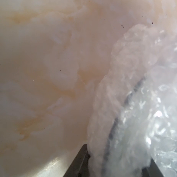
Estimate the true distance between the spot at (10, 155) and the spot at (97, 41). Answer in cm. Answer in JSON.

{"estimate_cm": 10.2}

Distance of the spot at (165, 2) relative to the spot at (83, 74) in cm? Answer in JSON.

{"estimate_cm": 12.9}

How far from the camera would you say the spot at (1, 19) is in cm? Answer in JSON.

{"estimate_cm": 9.0}

